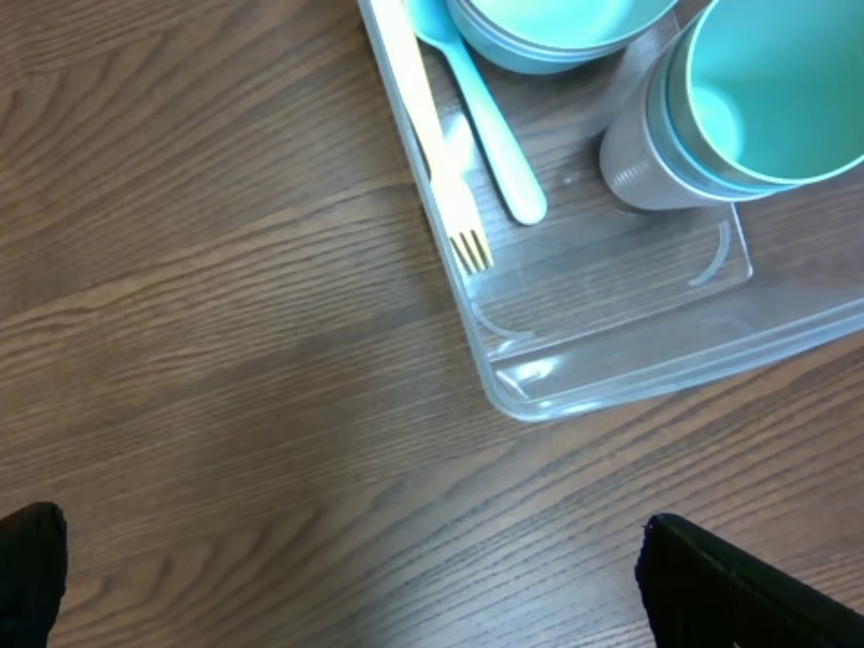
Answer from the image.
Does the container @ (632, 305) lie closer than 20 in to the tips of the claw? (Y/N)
Y.
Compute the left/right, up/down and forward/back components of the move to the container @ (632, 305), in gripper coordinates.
6.0 in right, 2.3 in down, 8.8 in forward.
